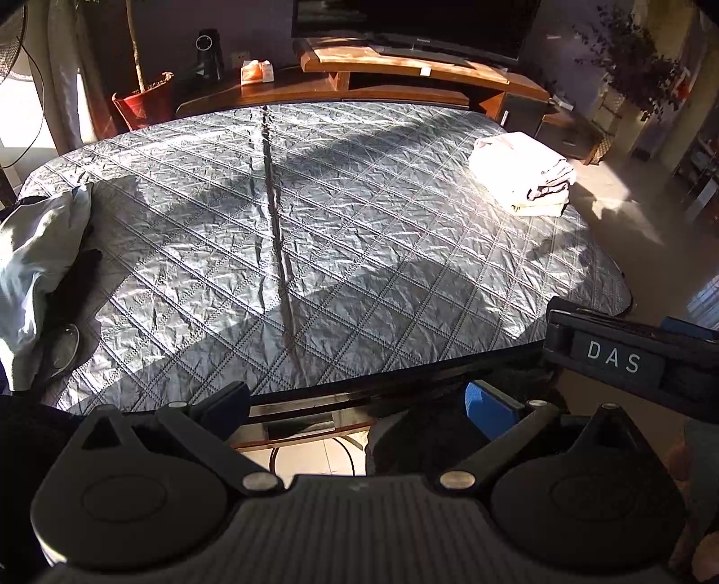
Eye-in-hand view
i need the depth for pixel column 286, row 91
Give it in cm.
Estimated at 100.8 centimeters.
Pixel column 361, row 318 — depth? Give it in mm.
It's roughly 387 millimeters from the lens.
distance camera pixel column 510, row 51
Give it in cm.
The depth is 109.7 centimeters.
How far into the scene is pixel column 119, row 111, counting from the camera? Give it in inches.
The depth is 35.6 inches.
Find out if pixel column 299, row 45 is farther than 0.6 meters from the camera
yes
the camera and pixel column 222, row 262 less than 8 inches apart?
no
